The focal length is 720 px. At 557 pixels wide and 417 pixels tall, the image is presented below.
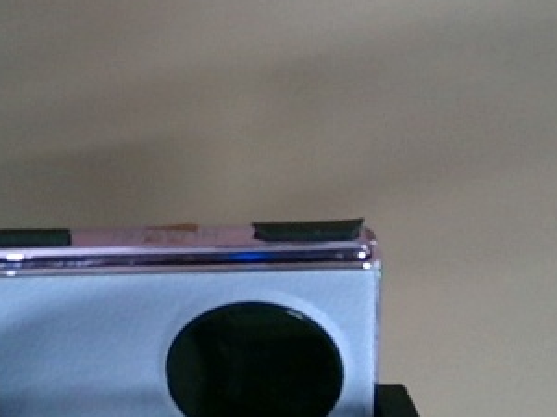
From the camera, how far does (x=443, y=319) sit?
0.280 meters

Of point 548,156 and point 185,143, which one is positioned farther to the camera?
point 548,156

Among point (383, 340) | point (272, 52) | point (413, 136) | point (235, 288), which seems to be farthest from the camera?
point (383, 340)

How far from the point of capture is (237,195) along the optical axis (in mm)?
244

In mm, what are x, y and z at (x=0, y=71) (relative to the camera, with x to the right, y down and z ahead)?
(-86, -42, 213)

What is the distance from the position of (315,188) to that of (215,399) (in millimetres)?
122

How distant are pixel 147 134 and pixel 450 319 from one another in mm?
135

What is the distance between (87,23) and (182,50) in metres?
0.030

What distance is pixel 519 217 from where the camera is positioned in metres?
0.264

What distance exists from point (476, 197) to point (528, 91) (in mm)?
41

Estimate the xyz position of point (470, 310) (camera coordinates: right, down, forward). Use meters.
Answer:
(0.072, 0.038, 0.280)

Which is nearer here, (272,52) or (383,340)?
(272,52)

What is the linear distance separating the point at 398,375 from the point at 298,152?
104 millimetres

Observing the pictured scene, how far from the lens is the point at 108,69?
0.218 m

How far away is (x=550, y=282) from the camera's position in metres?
0.279

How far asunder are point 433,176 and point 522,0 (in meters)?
0.065

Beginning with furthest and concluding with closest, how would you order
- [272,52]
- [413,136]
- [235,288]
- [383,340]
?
1. [383,340]
2. [413,136]
3. [272,52]
4. [235,288]

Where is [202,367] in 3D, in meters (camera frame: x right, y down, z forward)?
(-0.014, 0.028, 0.132)

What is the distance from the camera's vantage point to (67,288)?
12.5cm

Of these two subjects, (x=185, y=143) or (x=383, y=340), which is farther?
(x=383, y=340)

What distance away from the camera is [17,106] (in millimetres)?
219

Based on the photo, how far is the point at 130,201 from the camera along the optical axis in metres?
0.239

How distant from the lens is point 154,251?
124mm
